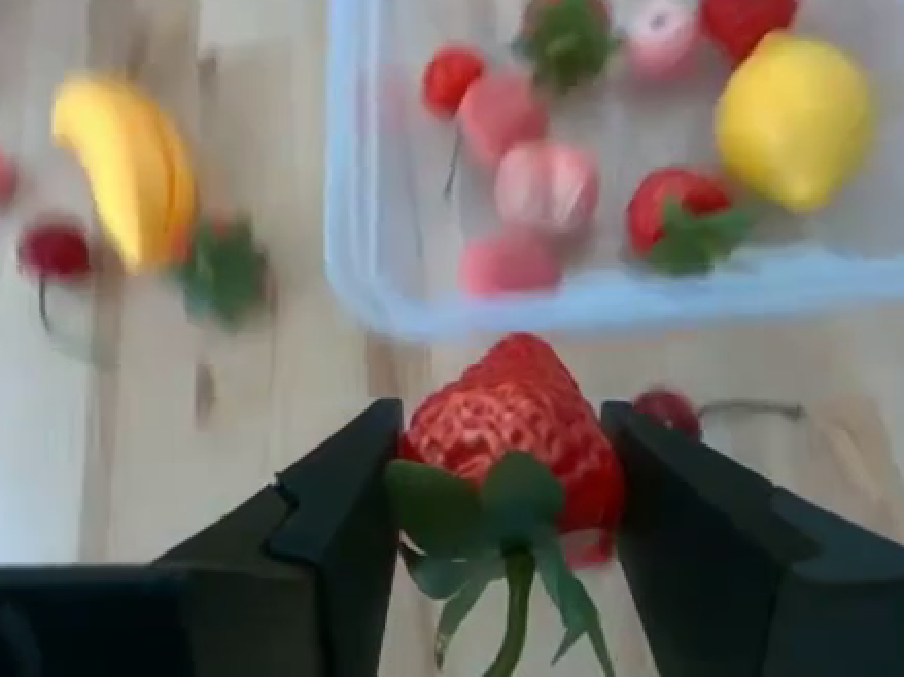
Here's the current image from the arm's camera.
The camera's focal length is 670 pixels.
### The lemon less wide than 4 inches? Reply YES or NO.
YES

### If you measured from the camera, would the strawberry or the lemon be closer?
the strawberry

